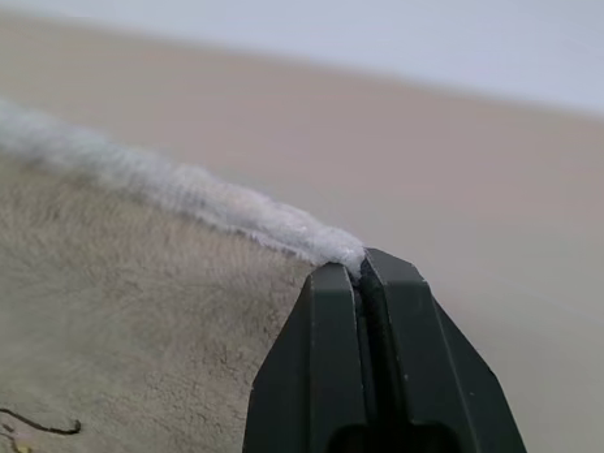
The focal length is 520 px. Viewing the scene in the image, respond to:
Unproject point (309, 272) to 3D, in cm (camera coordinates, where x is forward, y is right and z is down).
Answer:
(9.3, 0.1, 0.8)

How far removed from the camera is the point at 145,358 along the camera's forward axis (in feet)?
0.350

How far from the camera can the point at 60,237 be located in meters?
0.096

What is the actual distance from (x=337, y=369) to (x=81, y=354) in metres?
0.069

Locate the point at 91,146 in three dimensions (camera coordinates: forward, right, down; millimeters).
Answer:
(98, -40, -15)

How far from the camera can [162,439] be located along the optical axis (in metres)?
0.118

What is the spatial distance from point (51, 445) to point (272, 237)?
0.086 m

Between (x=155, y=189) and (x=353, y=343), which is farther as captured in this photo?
(x=155, y=189)

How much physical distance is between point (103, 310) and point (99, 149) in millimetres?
32

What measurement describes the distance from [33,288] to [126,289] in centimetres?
2.0

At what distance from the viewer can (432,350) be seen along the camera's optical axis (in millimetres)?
67

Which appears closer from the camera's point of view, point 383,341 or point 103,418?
point 383,341

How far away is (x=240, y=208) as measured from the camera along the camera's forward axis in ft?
0.322

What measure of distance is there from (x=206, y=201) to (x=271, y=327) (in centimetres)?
2.8

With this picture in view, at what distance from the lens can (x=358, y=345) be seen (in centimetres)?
7.1

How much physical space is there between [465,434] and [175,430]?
0.079 meters

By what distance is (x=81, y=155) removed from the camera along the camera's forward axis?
9.6 cm

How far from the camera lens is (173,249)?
97mm

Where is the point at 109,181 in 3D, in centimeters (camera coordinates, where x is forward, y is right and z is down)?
(9.5, -3.6, -0.8)

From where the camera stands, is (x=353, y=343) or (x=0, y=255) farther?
(x=0, y=255)

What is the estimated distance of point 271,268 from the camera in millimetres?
96
